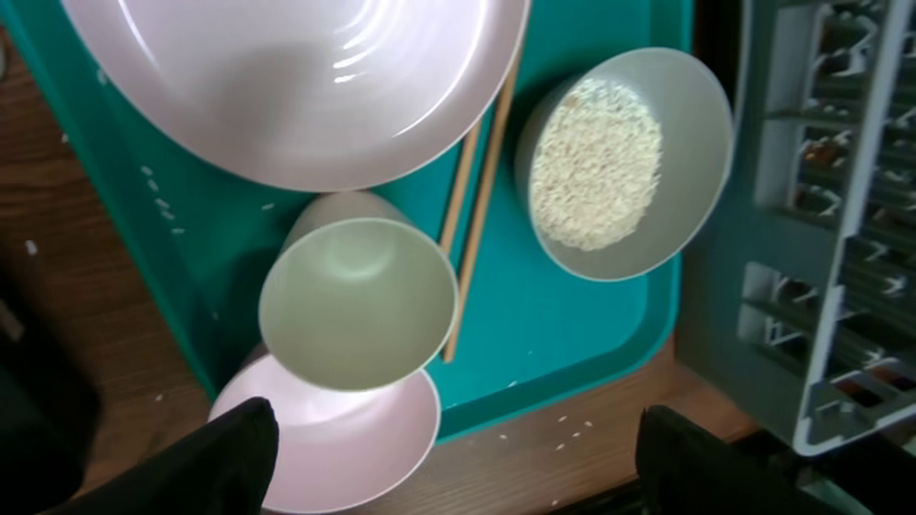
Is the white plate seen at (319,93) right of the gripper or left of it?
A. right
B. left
B.
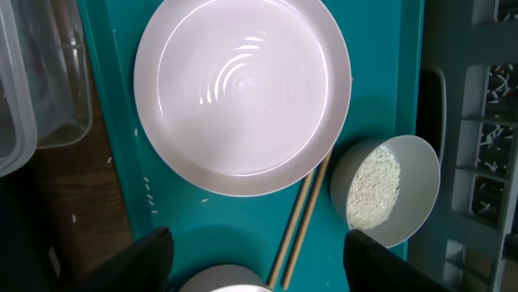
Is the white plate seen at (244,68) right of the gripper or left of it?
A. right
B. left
B.
